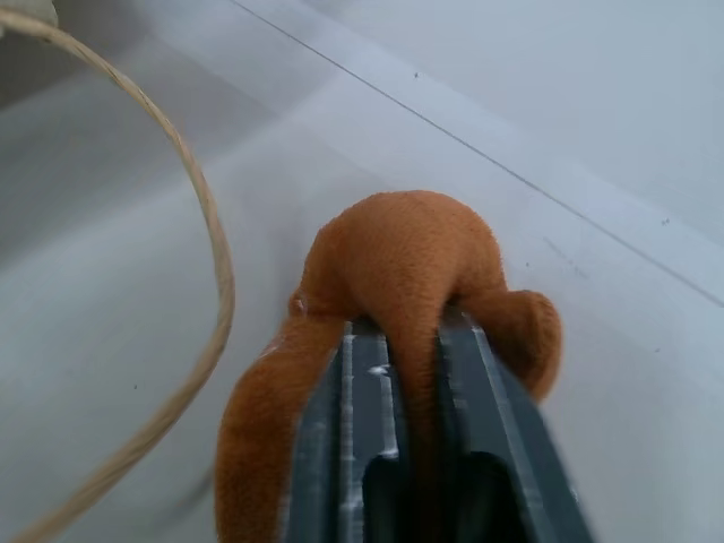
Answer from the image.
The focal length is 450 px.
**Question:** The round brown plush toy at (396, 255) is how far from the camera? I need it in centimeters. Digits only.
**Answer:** 8.3

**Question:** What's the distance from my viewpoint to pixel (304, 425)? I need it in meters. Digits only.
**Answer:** 0.063

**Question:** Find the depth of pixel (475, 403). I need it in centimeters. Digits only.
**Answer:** 6.2

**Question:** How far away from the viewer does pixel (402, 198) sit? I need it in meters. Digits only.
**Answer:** 0.098

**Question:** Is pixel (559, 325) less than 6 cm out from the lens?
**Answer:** nope

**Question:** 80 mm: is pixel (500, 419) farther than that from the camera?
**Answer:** nope

